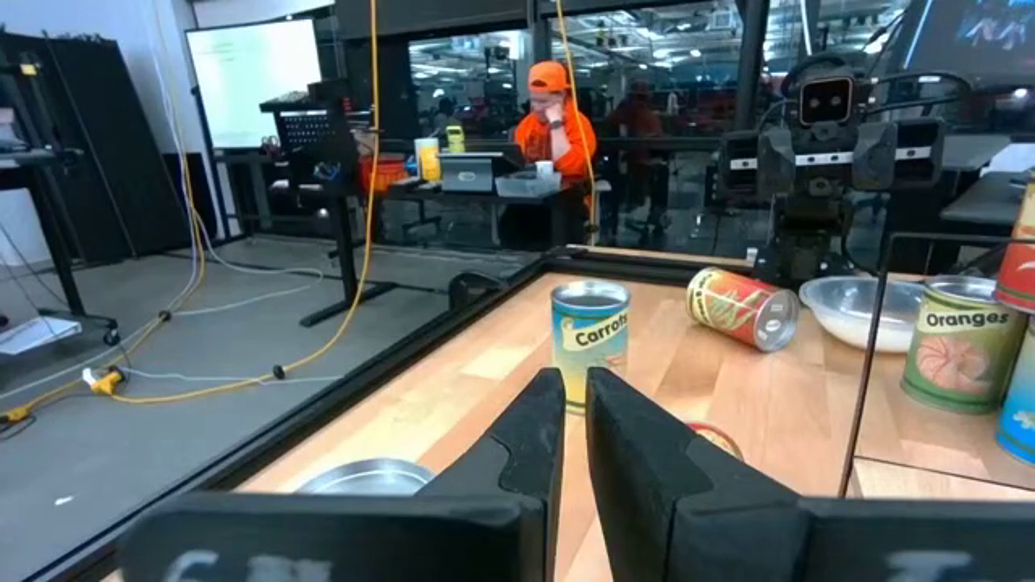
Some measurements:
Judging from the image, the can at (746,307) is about 11.8 centimetres long.
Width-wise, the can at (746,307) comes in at 6.7 centimetres.
